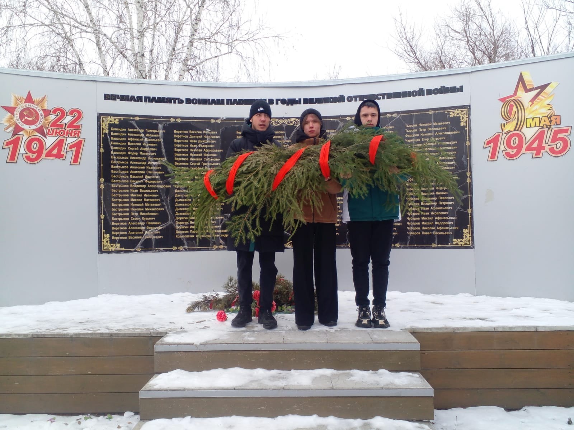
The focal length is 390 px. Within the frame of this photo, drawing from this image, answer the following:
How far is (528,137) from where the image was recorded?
14.4 feet

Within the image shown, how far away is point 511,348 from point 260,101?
288cm

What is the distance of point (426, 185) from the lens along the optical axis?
313cm

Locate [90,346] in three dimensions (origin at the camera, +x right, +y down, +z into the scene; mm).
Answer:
(-1580, 1060, 3158)

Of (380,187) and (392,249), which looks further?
(392,249)

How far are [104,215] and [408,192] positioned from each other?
352 cm

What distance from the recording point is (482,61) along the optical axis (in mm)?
12547

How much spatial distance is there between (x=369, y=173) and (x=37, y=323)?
10.6ft

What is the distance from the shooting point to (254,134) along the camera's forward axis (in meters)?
3.43

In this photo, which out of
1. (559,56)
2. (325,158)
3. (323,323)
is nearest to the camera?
(325,158)

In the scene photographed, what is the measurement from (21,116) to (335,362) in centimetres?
445

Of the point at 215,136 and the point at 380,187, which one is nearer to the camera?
the point at 380,187

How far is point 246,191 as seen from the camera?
2.95 metres

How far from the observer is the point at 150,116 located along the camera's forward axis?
4855mm

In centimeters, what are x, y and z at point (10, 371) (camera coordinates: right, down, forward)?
(-223, 126, 316)

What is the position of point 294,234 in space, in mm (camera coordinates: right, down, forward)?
(64, 160, 3270)

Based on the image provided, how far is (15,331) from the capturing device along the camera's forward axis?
3293 mm

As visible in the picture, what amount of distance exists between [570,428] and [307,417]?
1.87 meters

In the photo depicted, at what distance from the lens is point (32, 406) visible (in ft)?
10.4

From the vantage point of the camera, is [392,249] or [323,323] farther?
[392,249]

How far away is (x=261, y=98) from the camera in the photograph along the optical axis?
499 centimetres

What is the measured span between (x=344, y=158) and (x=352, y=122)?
1.66 ft

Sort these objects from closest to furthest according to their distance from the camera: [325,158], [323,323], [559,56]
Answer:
[325,158] < [323,323] < [559,56]
